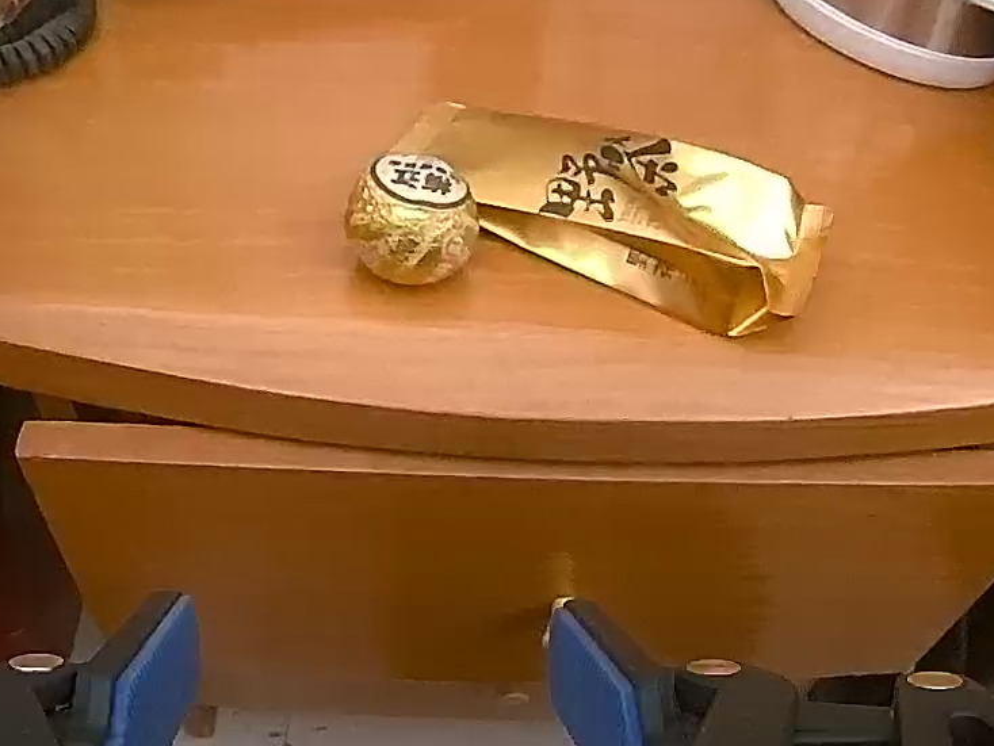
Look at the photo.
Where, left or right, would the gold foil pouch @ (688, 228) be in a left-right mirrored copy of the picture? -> left
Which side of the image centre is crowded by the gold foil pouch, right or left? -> right
